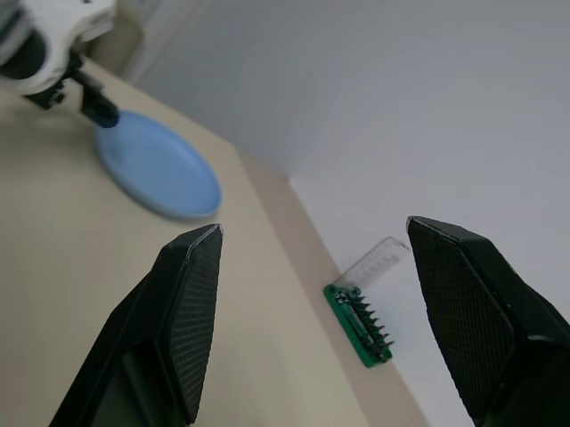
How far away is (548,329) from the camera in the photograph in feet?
0.188

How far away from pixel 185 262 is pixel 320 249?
708 mm

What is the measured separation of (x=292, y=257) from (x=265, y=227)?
7.3 cm

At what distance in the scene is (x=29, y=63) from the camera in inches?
9.64

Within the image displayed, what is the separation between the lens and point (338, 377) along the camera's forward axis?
0.483 m

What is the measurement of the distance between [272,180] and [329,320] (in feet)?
1.219

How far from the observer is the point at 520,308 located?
60 mm

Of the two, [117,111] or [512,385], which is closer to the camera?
[512,385]

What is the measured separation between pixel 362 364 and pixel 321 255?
242 millimetres

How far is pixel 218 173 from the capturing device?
0.634 meters

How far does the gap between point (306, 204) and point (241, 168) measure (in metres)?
0.208

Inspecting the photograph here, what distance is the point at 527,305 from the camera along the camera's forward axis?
0.199 feet

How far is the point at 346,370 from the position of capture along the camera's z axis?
51.5 cm

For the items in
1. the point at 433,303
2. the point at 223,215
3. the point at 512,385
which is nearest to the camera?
the point at 512,385

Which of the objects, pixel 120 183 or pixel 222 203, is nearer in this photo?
pixel 120 183

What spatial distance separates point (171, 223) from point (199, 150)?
25.0cm

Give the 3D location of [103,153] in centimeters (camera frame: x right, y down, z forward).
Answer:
(-19.6, -6.5, 38.8)

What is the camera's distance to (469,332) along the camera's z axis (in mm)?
70

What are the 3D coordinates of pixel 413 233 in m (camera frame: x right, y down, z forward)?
(0.037, 0.006, 0.099)

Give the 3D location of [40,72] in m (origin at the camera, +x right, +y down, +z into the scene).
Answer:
(-0.174, -0.101, 0.252)

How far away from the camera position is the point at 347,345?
0.575m

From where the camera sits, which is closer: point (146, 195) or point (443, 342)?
point (443, 342)

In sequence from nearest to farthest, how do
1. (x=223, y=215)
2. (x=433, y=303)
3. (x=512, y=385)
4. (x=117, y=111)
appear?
(x=512, y=385) → (x=433, y=303) → (x=117, y=111) → (x=223, y=215)
